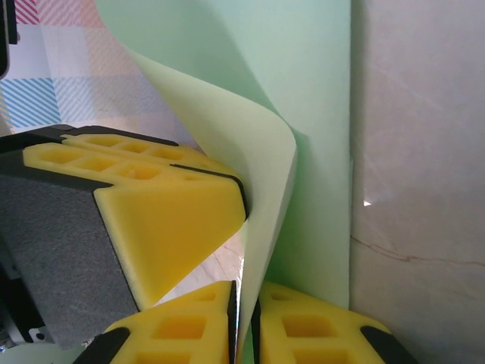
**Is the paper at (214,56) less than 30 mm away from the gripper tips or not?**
no

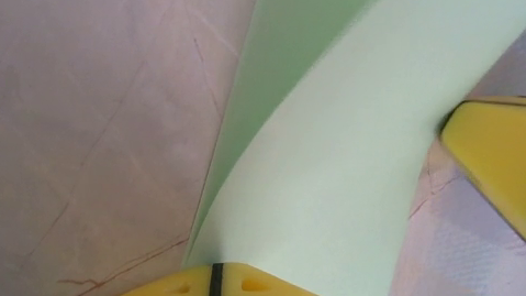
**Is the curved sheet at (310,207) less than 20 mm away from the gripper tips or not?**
no

